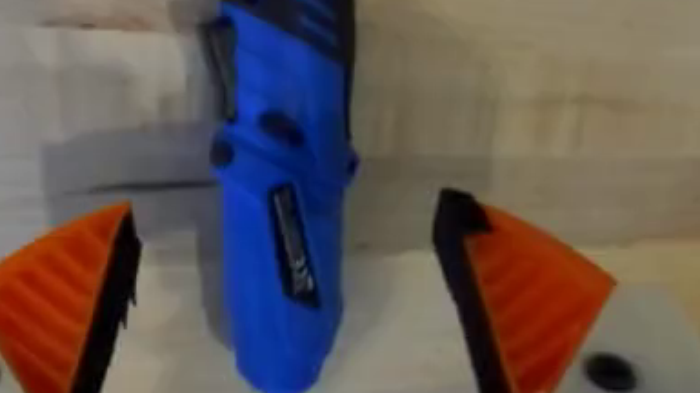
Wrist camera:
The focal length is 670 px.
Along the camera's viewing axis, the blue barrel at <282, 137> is 24.2 cm out.
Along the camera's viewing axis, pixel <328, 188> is 25.6 cm out.
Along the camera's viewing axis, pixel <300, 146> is 24.5 cm out.
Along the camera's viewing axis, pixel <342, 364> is 33.2 cm out.
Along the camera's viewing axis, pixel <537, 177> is 33.8 cm out.
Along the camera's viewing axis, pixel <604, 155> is 34.9 cm out.
